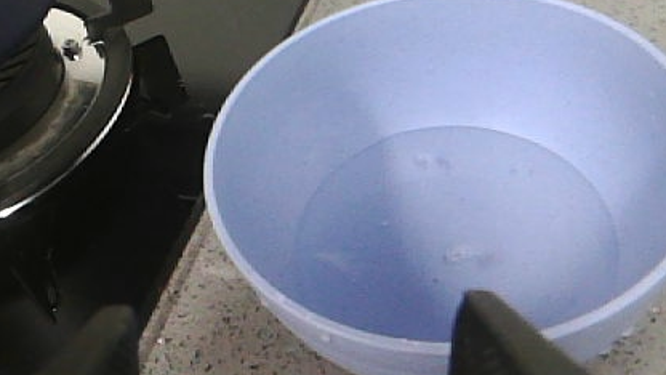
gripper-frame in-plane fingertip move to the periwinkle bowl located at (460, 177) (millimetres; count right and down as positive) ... (64, 47)
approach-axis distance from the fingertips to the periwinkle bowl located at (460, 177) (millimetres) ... 176
